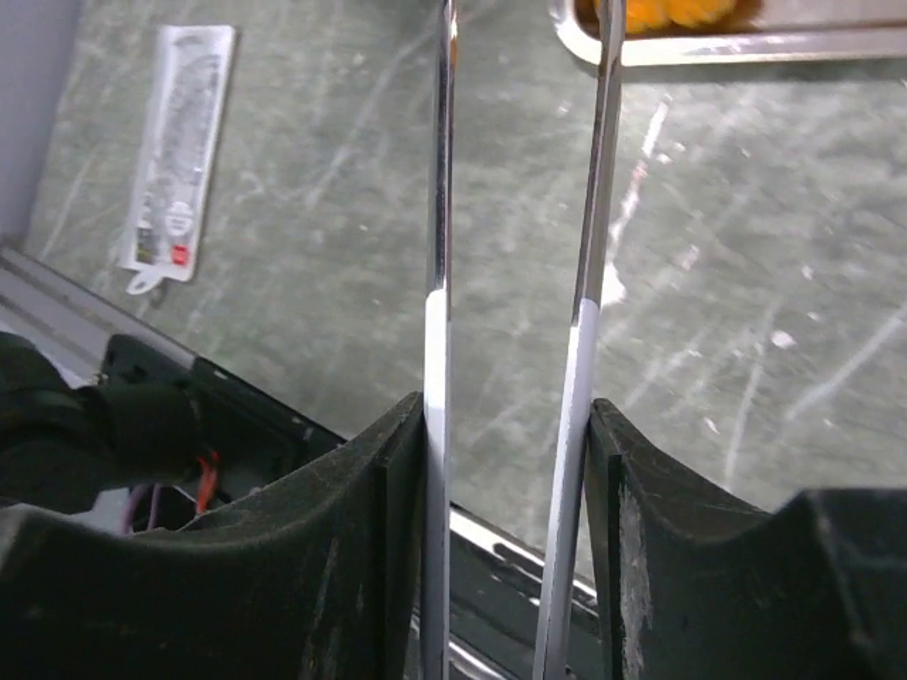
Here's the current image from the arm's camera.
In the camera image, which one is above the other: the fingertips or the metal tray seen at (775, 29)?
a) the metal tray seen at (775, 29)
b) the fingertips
a

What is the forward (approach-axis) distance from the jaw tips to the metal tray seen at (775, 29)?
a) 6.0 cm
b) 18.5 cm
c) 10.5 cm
b

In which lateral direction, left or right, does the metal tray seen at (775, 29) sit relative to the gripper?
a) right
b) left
a

